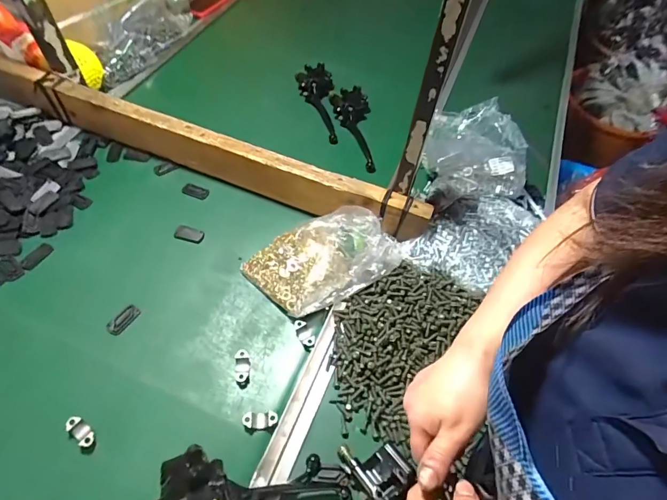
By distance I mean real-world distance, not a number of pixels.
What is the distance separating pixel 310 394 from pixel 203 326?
188 millimetres

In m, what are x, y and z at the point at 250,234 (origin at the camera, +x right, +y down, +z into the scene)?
(-0.145, -0.028, 0.708)

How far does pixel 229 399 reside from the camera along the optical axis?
1.786 feet

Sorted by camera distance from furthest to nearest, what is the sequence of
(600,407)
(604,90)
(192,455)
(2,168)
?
1. (604,90)
2. (2,168)
3. (192,455)
4. (600,407)

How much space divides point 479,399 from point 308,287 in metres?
0.323

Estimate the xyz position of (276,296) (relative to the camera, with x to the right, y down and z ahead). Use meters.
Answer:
(-0.088, 0.071, 0.622)

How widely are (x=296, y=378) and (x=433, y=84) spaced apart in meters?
0.427

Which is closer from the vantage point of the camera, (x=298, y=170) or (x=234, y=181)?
(x=298, y=170)

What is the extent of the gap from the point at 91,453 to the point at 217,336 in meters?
0.206

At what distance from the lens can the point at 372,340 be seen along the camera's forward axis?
0.590 metres

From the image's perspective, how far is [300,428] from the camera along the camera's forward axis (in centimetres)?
53.4

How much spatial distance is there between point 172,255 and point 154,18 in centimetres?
70.1

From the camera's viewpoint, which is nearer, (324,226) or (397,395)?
(397,395)

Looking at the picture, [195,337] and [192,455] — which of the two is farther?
[195,337]

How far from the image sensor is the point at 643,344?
20.2 centimetres

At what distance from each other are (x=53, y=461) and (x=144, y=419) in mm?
114

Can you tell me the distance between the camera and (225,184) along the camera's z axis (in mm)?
752

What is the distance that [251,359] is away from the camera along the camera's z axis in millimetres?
582

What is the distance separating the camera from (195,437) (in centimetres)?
52.2

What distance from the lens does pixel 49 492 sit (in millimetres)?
496

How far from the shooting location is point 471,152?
71.8 cm

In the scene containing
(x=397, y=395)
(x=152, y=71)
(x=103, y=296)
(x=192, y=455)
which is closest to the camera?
(x=192, y=455)

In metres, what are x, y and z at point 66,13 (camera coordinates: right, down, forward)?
(-0.635, -0.561, 0.960)
